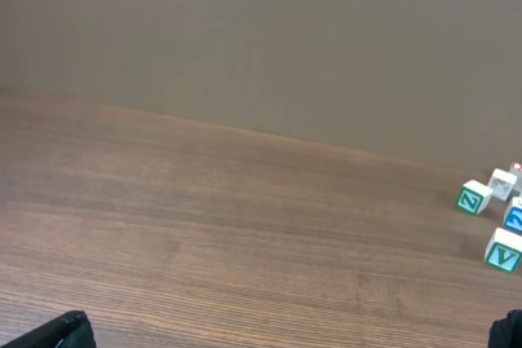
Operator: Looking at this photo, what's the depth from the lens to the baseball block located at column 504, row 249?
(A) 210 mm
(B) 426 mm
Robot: B
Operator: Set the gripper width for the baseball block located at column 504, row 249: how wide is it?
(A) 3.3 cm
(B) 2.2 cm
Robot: A
